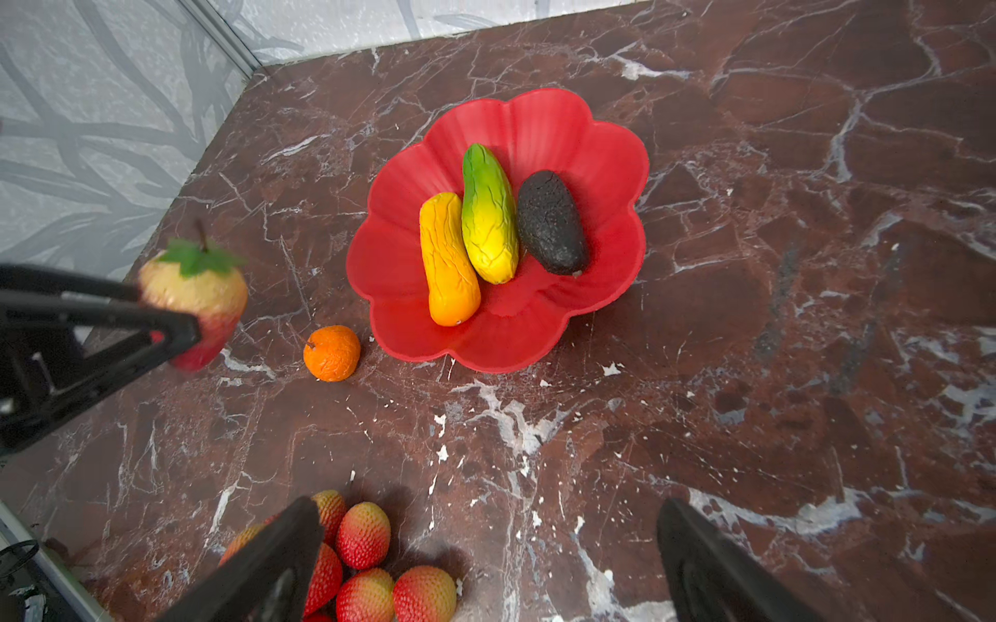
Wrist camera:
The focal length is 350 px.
Q: side-to-side offset of the tangerine @ (x=331, y=353) from fingertips
(Unit: cm)
A: Left: 13.0 centimeters.
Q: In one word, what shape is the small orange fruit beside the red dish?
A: Round
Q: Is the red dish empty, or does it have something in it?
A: The red dish is not empty; it has three items in it.
Q: For the fingers to point straight at the strawberry @ (x=197, y=301), how much horizontal and vertical travel is needed? (Unit: cm)
A: Left: 15.2 centimeters / up: 0.8 centimeters.
Q: Check whether the end effector's approach axis comes within 1 centimeter of the yellow fruit @ (x=447, y=258).
A: No.
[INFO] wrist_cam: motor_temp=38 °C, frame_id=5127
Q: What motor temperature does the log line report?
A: The log line reports a motor temperature of 38 °C.
Q: If I want the fingers aimed exactly at the bowl @ (x=608, y=151), how do I shift them without going forward? (Unit: cm)
A: Right: 10.2 centimeters / up: 6.9 centimeters.
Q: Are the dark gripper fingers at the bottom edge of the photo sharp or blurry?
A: The dark gripper fingers at the bottom edge are blurry.
